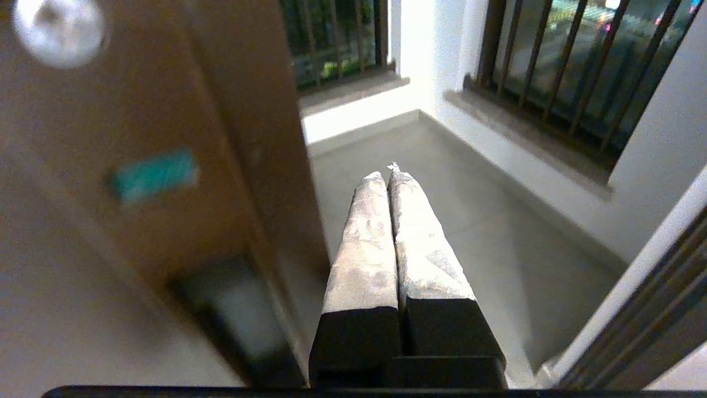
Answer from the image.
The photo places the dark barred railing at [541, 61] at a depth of 1.5m.
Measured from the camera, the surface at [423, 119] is 2.1m away.
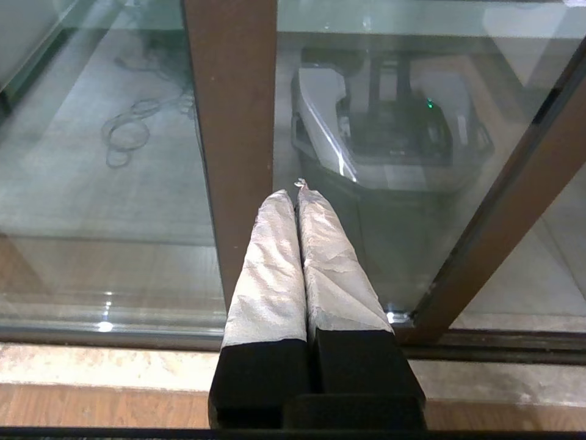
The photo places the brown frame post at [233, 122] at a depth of 0.4m.
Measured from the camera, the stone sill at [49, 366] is 1.0m away.
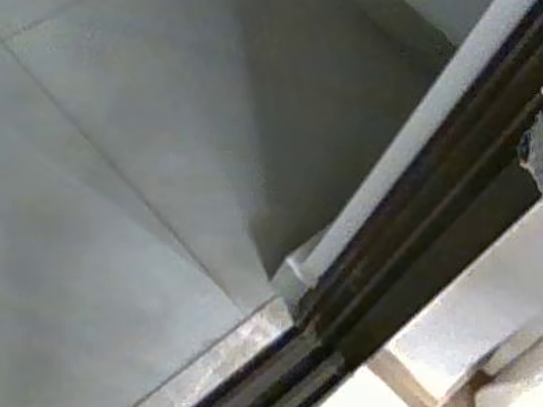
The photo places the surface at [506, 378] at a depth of 1.2m.
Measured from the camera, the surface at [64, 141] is 1.4m away.
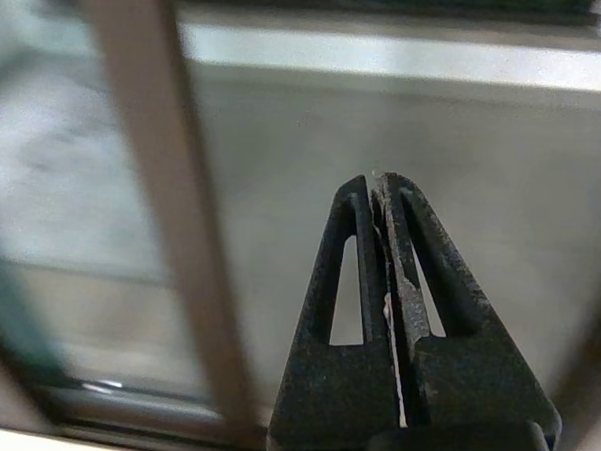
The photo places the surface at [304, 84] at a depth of 2.1m.
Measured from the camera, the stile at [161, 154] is 0.6m away.
